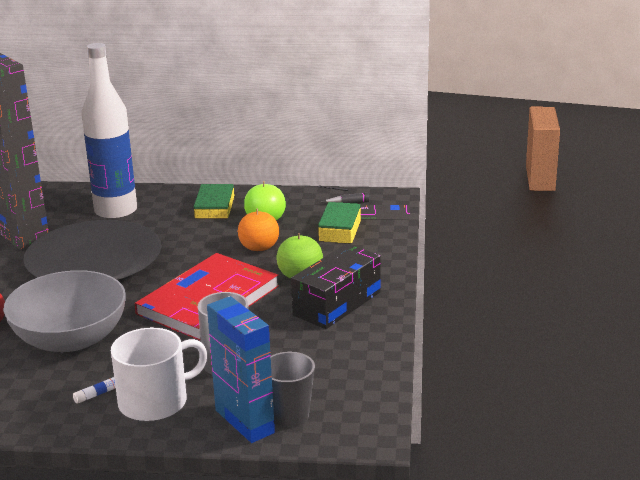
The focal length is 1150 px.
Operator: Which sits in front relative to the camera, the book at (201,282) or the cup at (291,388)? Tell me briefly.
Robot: Looks like the cup.
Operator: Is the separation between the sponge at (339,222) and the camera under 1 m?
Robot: No
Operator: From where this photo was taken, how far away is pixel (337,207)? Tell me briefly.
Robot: I'd estimate 1.96 m.
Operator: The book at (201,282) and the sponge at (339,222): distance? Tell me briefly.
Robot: Approximately 0.27 m.
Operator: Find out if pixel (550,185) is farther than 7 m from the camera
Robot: No
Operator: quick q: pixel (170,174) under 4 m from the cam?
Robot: Yes
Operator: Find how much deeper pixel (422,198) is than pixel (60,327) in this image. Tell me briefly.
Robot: Roughly 0.65 m farther from the camera.
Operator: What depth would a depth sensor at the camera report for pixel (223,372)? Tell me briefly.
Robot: Depth: 1.46 m.
